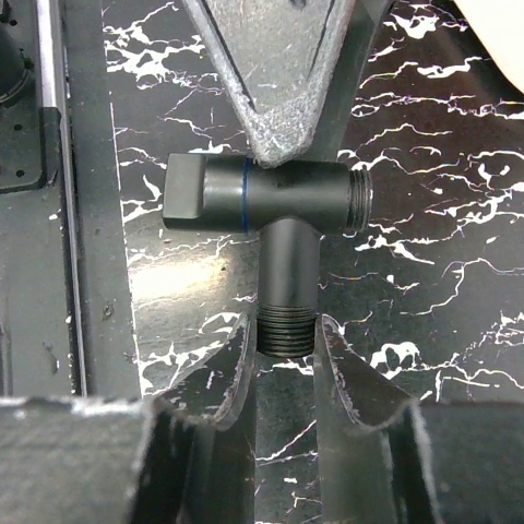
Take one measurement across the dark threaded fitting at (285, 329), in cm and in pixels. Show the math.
Actual span: about 1.6 cm
Opposite edges: (284, 356), (287, 306)
Span in the image = sqrt((287 - 284)^2 + (356 - 306)^2) = 50 px
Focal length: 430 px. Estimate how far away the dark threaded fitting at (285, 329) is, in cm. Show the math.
Distance from the camera = focal length * actual span / span in the image = 430 * 1.6 / 50 = 13.8 cm
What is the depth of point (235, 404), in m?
0.078
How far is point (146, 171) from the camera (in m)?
0.340
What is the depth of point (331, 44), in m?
0.100
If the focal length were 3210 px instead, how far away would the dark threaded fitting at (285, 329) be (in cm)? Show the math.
Distance from the camera = focal length * actual span / span in the image = 3210 * 1.6 / 50 = 102.7 cm
